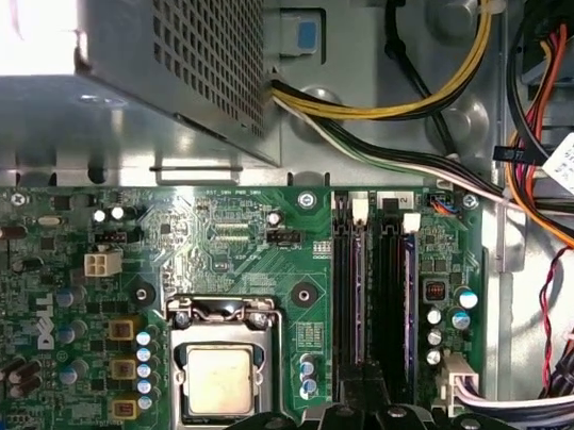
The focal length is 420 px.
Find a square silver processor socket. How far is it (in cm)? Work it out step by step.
Pixel: (217, 387)
Opposite edges: (218, 345), (218, 415)
Size in the image = 415 - 345 = 70 px
True size ≈ 3.3 cm
Depth = focal length × true size / size in the image = 420 × 3.3 / 70 = 19.8 cm
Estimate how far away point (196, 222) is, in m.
0.19
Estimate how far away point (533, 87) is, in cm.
18.7
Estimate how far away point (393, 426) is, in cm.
10.3
